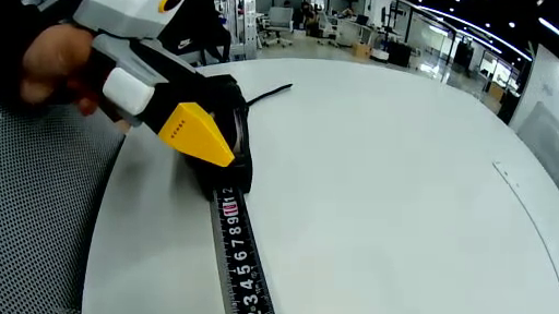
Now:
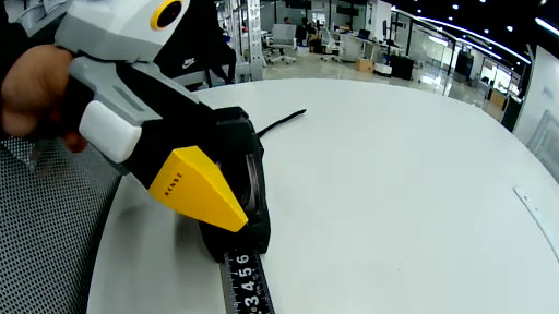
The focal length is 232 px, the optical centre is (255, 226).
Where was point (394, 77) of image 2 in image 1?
[391, 63]
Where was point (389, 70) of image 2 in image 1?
[386, 56]
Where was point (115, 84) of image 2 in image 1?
[131, 56]
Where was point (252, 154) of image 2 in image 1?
[239, 108]
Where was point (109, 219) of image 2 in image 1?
[111, 179]
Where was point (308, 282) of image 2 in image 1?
[289, 220]
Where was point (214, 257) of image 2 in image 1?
[205, 194]
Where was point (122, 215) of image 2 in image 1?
[125, 171]
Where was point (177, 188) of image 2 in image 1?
[180, 131]
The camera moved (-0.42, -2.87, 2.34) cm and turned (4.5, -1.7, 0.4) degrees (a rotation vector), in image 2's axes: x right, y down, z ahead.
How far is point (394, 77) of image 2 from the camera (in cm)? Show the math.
Match in image 1: (391, 63)
Lens distortion: too large to triangulate
Depth ≈ 307.2 cm
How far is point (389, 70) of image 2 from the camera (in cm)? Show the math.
Match in image 1: (386, 56)
Lens distortion: too large to triangulate
Depth ≈ 294.2 cm
